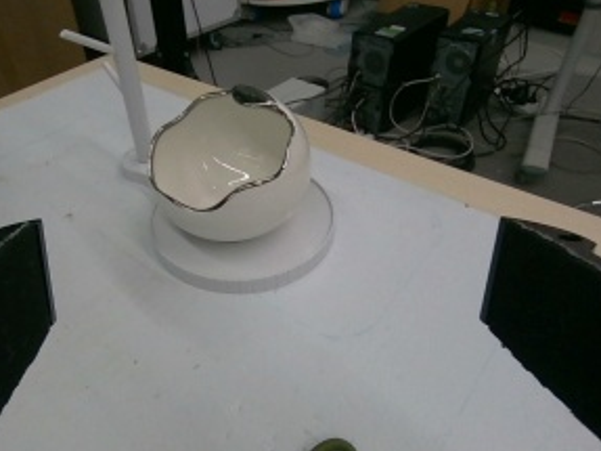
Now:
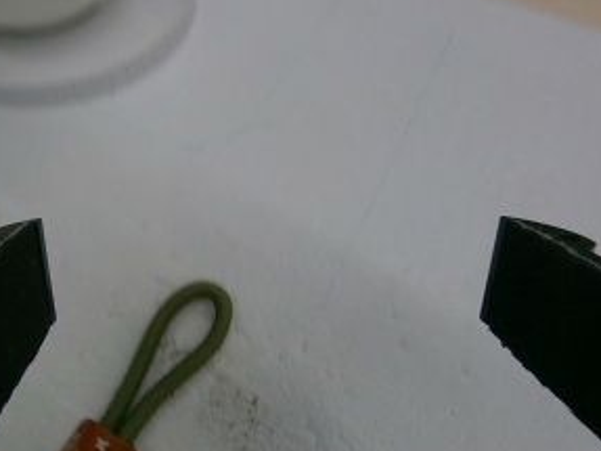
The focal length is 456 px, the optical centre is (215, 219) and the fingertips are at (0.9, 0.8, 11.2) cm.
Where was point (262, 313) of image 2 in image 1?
out of view
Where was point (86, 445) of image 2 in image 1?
out of view
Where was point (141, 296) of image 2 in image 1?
[294, 443]
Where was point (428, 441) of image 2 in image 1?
out of view
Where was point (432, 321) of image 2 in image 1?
out of view
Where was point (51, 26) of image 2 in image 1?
[242, 240]
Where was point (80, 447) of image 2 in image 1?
out of view
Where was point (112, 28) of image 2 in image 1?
[279, 243]
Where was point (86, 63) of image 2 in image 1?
[262, 268]
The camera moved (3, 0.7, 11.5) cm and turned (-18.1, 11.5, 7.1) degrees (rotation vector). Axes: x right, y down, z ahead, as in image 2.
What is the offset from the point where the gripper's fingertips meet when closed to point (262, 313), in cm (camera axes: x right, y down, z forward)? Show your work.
In image 1: out of view, so can't triangulate
Depth by eye ≈ 18.3 cm
Right of the camera = (x - centre x) · depth / focal length = (262 - 215) · 18.3 / 456 = 1.9 cm
Down from the camera = (y - centre y) · depth / focal length = (313 - 219) · 18.3 / 456 = 3.8 cm
Offset = (right, down, depth) - fingertips = (1.9, 3.8, 18.3) - (0.9, 0.8, 11.2) = (1.0, 3.0, 7.1) cm
Would the fingertips close on that exact spot? no
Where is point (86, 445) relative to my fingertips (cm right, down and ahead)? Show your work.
In image 1: out of view, so can't triangulate
Depth by eye ≈ 15.2 cm
Right of the camera = (x - centre x) · depth / focal length = (86 - 215) · 15.2 / 456 = -4.3 cm
Down from the camera = (y - centre y) · depth / focal length = (445 - 219) · 15.2 / 456 = 7.5 cm
Offset = (right, down, depth) - fingertips = (-4.3, 7.5, 15.2) - (0.9, 0.8, 11.2) = (-5.2, 6.7, 4.0) cm
Would the fingertips close on that exact spot? no
